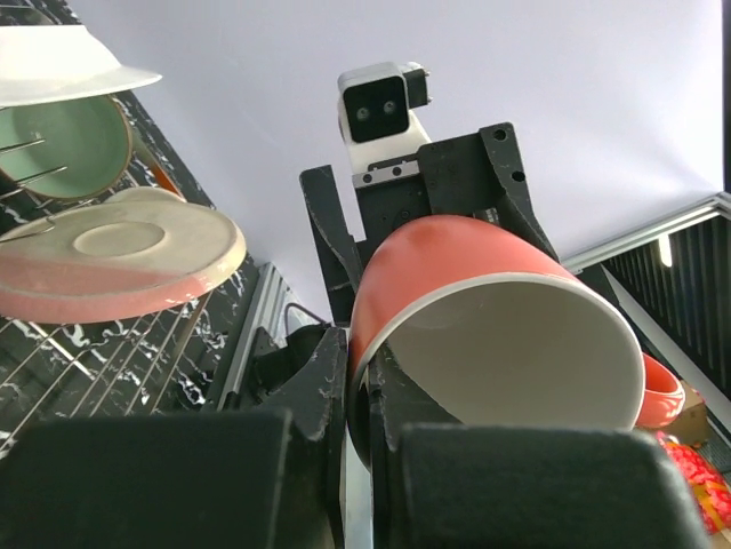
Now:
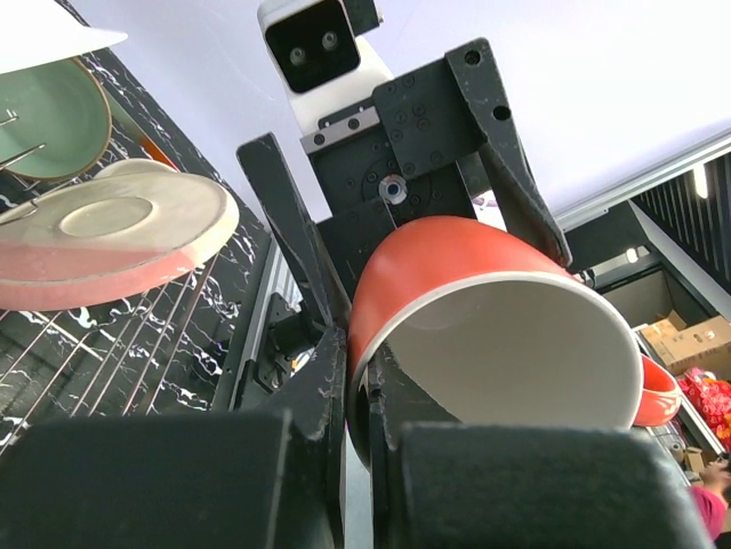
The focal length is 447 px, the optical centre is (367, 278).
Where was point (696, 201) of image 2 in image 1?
[660, 269]
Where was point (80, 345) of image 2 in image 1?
[74, 363]
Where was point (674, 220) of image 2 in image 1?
[640, 285]
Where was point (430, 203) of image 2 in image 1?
hidden
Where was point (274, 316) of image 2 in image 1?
[258, 350]
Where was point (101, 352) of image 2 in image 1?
[92, 372]
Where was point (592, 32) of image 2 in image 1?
[571, 109]
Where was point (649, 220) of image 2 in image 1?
[617, 283]
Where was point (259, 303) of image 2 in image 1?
[244, 336]
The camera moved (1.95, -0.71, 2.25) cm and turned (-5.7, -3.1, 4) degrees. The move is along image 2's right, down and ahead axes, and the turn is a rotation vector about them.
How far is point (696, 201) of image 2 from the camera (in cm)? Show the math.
Match in image 1: (660, 269)
Lens distortion: small
Without the rotation = (660, 269) rotated by (5.7, 3.1, -4) degrees = (696, 201)
Shift in x = 696 - 696 = 0 px, too small to triangulate
Estimated depth ≈ 363.0 cm
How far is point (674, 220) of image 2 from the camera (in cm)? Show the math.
Match in image 1: (640, 285)
Lens distortion: small
Without the rotation = (640, 285) rotated by (5.7, 3.1, -4) degrees = (674, 219)
Shift in y = 219 - 220 = -1 px, too small to triangulate
Estimated depth ≈ 405.9 cm
